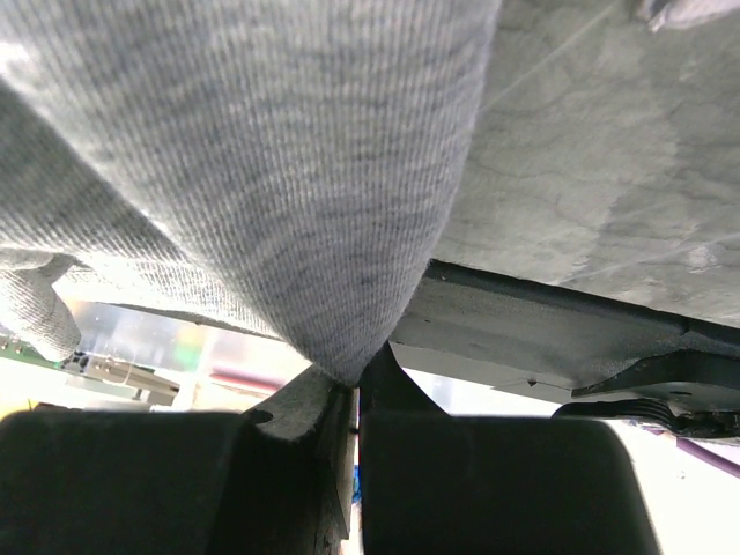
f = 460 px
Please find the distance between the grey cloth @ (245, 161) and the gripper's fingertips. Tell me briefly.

Estimated at 9.5 cm.

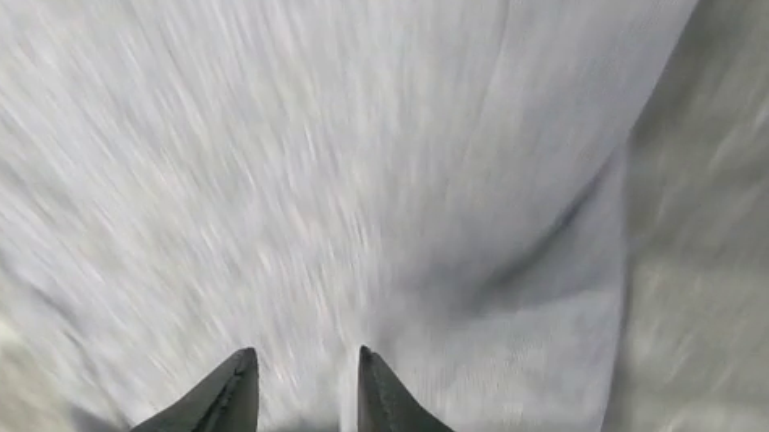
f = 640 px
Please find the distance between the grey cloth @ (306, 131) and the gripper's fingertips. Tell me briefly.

Estimated at 6.6 cm.

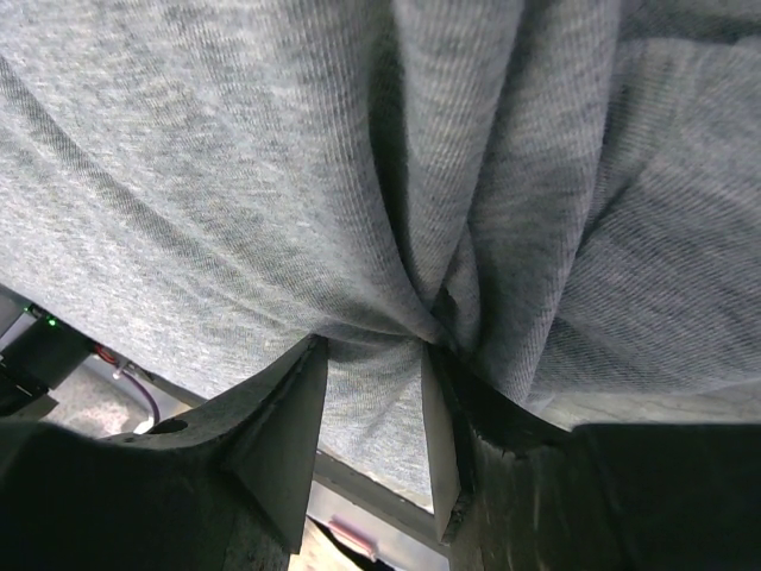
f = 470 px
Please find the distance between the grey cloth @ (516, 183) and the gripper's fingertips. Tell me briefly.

Estimated at 8.0 cm.

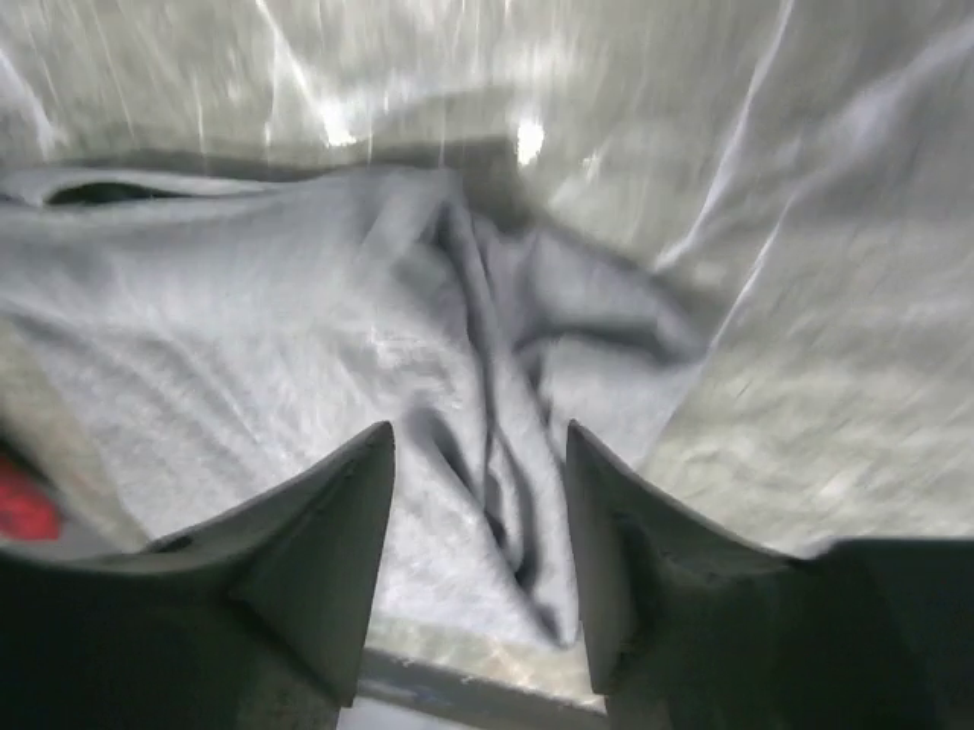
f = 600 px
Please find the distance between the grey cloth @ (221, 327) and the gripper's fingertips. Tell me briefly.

Estimated at 11.5 cm.

